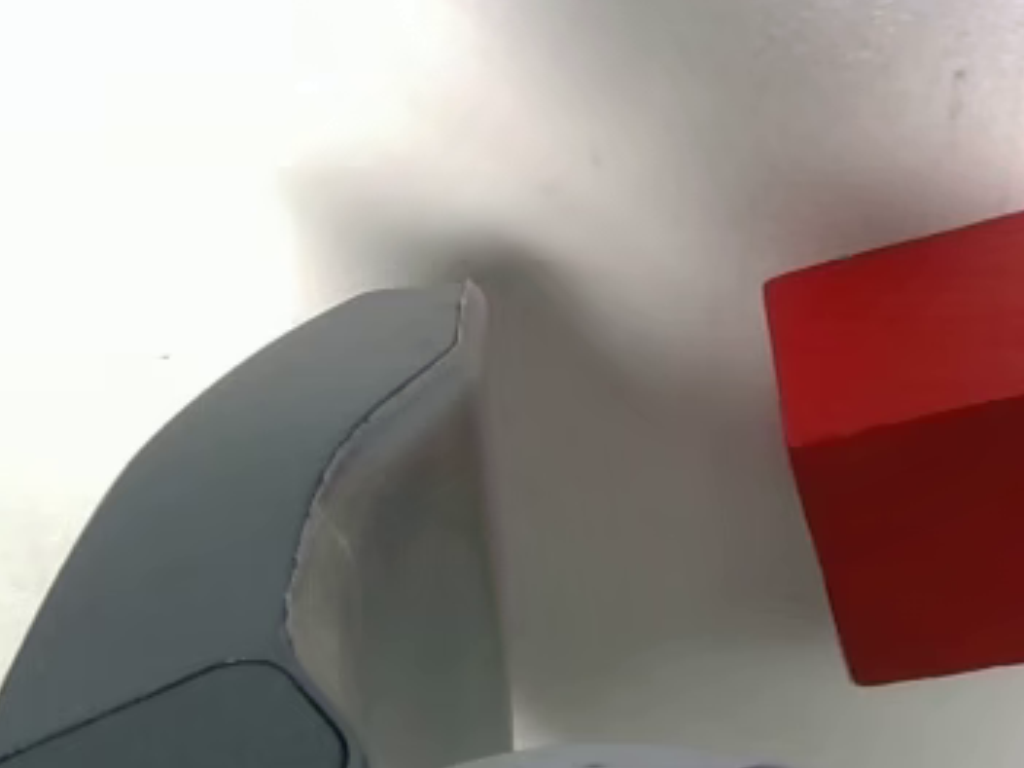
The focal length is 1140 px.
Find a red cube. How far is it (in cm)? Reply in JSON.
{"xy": [975, 378], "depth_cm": 12.5}
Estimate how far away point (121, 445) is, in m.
0.192
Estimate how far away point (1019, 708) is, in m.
0.198
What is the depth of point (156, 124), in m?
0.160
